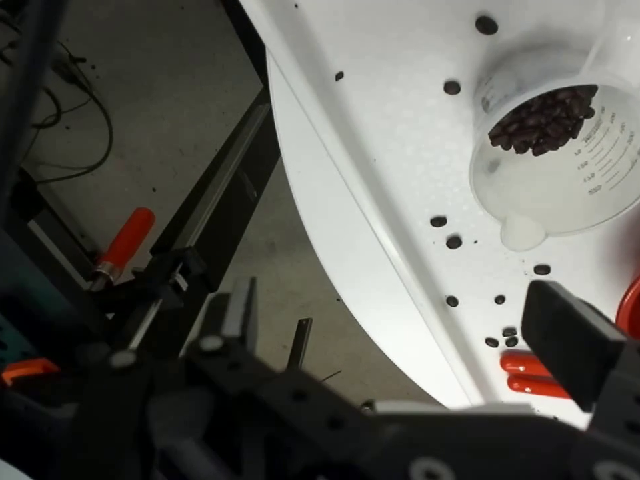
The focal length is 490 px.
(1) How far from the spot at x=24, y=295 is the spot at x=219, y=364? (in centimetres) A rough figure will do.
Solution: ~25 centimetres
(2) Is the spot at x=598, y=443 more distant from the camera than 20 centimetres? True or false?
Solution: False
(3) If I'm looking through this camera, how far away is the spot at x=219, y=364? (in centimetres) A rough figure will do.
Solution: I'd say 11 centimetres.
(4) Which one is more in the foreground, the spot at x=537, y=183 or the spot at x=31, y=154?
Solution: The spot at x=537, y=183 sits closer.
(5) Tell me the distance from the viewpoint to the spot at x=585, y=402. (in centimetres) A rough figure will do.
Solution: About 13 centimetres.
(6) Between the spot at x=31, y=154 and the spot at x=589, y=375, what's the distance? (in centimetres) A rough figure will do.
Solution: I get 145 centimetres.
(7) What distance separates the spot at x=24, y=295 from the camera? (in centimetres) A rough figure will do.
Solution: Close to 30 centimetres.
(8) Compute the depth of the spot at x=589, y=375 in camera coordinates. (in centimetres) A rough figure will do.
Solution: It's roughly 13 centimetres from the lens.
